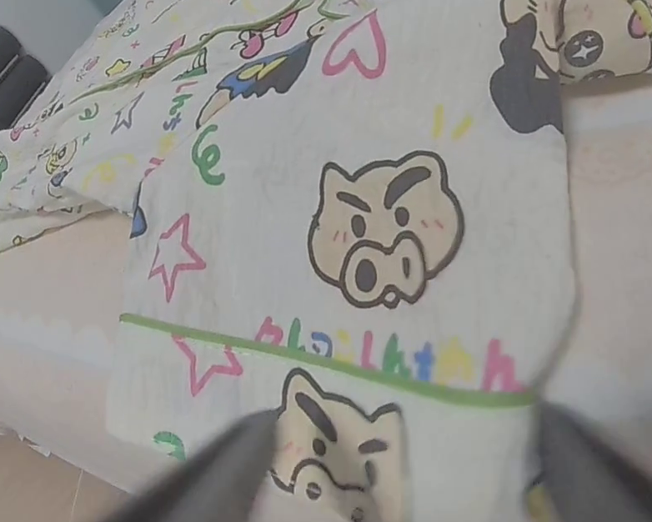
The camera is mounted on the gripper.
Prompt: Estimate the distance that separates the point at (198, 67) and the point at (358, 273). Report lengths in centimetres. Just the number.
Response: 19.8

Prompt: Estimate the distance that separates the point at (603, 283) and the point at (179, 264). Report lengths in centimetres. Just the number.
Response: 12.5

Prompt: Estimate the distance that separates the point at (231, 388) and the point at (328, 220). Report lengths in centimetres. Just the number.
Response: 5.2

